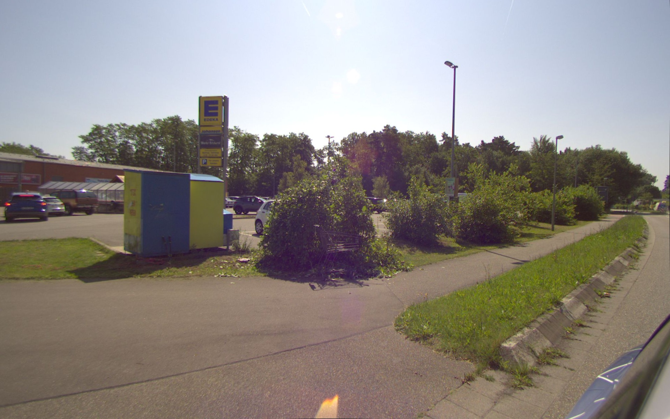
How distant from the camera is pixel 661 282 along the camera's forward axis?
678 centimetres

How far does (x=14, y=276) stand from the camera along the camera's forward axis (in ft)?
21.6

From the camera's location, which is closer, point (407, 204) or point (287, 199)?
point (287, 199)

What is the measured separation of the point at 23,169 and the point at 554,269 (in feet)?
181

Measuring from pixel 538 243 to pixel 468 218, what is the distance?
2978 millimetres

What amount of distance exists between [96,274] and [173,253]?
78.8 inches

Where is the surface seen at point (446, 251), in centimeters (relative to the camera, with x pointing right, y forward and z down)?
(433, 1295, 164)

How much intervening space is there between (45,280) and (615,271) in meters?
11.5

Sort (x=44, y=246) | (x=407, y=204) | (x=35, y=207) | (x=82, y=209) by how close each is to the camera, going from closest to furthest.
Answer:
(x=44, y=246)
(x=407, y=204)
(x=35, y=207)
(x=82, y=209)

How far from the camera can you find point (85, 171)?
50192mm

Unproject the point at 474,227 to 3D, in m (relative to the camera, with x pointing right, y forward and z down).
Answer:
(6.80, 16.38, 1.00)

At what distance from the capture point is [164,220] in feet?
28.2

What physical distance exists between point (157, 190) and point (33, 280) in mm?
2940

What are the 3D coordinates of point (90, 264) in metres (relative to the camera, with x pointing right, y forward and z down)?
(-5.59, 8.09, 1.32)

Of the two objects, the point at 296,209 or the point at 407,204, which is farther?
the point at 407,204

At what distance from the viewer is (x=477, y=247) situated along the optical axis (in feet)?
46.3

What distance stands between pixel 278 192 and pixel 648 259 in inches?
409

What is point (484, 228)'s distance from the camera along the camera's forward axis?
52.8 feet

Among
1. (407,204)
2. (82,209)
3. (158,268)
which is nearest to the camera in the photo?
(158,268)

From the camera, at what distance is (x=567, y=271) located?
22.9ft

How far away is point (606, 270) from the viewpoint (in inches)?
288

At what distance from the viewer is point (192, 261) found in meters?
8.66
